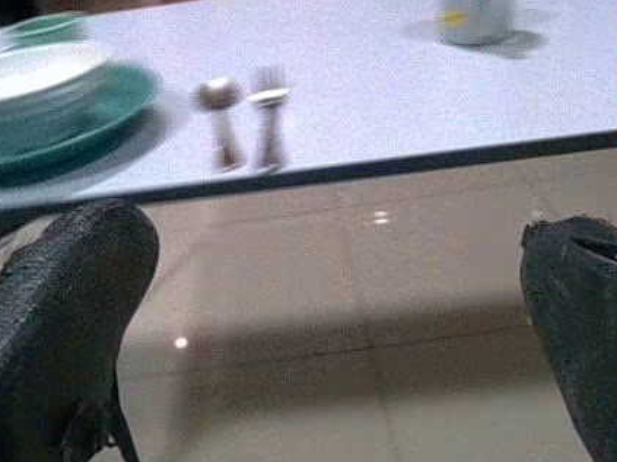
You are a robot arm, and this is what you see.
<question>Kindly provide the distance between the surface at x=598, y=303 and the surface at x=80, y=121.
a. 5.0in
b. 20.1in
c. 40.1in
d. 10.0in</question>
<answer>b. 20.1in</answer>
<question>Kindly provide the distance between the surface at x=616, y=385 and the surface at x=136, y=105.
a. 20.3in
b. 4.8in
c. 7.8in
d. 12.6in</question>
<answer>a. 20.3in</answer>
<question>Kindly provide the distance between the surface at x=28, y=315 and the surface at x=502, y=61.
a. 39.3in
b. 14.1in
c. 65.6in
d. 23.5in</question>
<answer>d. 23.5in</answer>
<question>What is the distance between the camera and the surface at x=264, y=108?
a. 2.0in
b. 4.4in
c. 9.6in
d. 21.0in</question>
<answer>d. 21.0in</answer>
